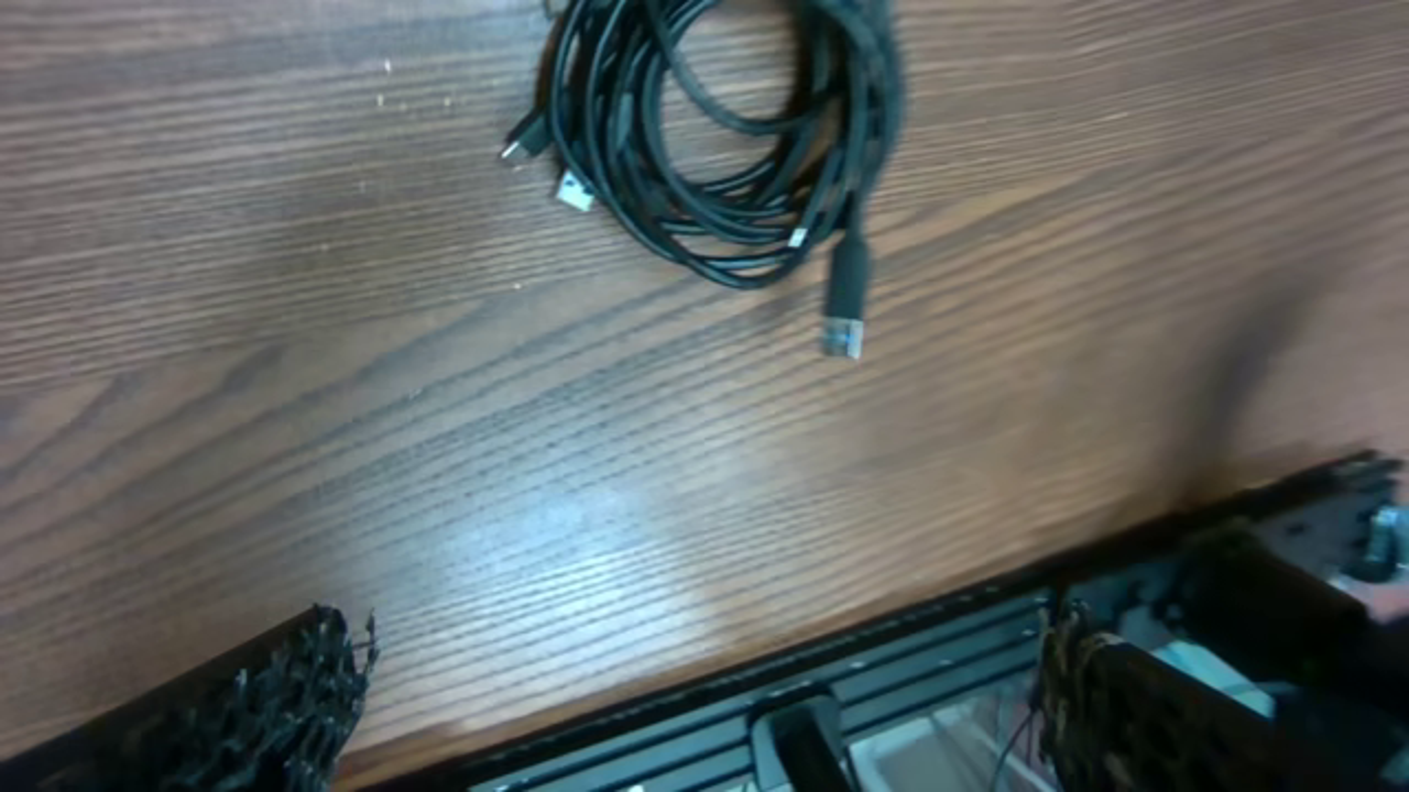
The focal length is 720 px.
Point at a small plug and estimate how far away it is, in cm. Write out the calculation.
Location: (844, 311)
Opposite edges: (840, 354), (852, 234)
Span in pixels = sqrt((852 - 840)^2 + (354 - 234)^2) = 121 px
Physical span: about 4.1 cm
Distance from the camera = focal length * physical span / span in pixels = 720 * 4.1 / 121 = 24.4 cm
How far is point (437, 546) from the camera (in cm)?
28.7
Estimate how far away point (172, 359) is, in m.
0.235
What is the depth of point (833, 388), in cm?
31.3
